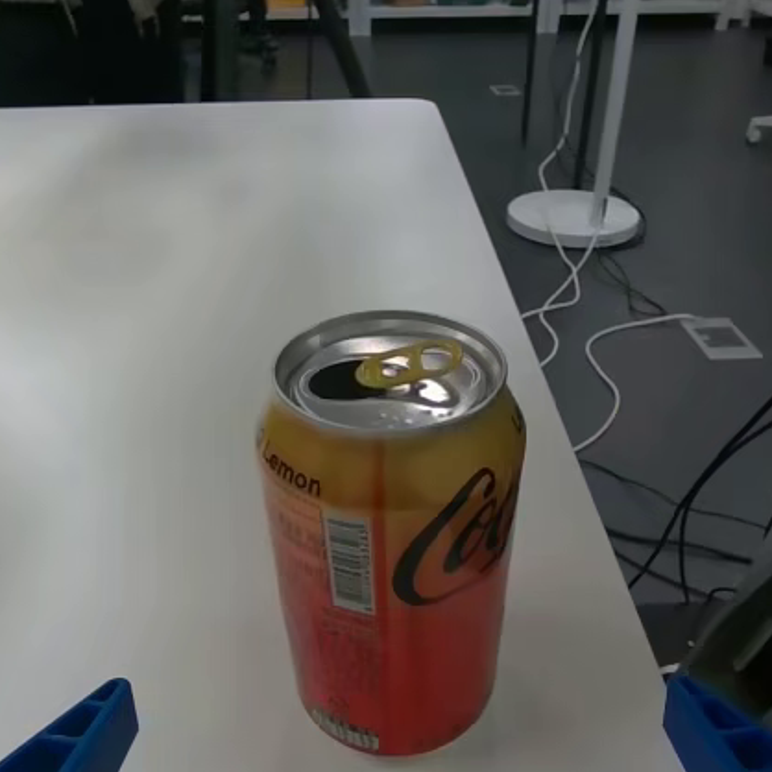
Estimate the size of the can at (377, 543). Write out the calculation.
True size ≈ 12.7 cm
Endpoints: (351, 745), (408, 313)
Size in the image = √((408 - 351)² + (745 - 313)²) = 436 px
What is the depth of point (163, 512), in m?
0.315
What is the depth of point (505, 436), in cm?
16.3
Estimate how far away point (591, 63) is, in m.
2.643
